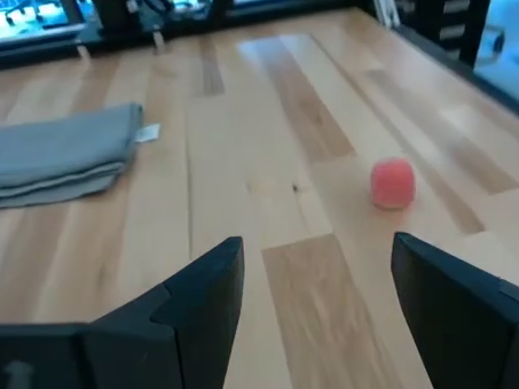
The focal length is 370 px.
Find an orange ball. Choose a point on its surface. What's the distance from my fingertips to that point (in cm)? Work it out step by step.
Where the fingertips would meet: pixel (315, 251), depth ≈ 11.0 cm
Orange ball: pixel (393, 174), depth ≈ 23.0 cm
Ahead = object depth - fingertip depth = 23.0 - 11.0 = 12.0 cm
Right of the fingertips ≈ 6.0 cm
Down from the fingertips ≈ -2.6 cm
Total distance = √(ahead² + right² + down²) = √(12.0² + 6.0² + (-2.6)²) = 13.7 cm
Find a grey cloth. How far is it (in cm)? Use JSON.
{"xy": [41, 163], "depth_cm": 30.4}
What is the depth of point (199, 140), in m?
0.334
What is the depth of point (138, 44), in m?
0.549
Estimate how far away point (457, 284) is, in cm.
7.2
